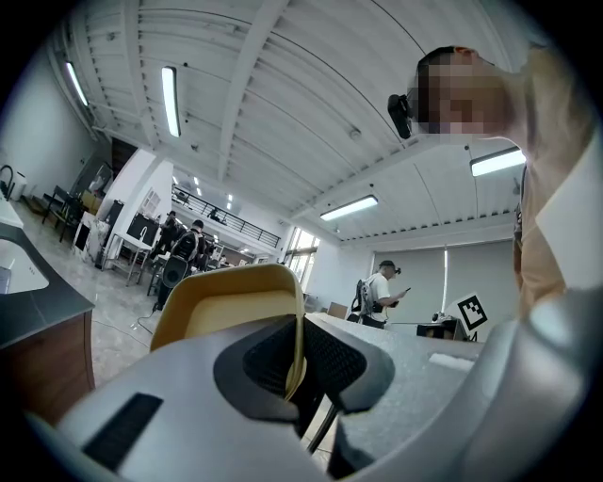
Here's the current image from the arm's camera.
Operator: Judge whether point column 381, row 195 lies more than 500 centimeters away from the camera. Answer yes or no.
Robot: No
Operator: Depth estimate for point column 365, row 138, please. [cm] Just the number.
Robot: 141.3
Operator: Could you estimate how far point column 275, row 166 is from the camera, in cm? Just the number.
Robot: 227.9
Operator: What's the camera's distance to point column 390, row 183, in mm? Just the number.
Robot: 1890
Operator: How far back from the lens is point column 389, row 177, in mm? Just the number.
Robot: 1801
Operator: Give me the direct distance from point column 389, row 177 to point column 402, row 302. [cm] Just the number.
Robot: 258.3
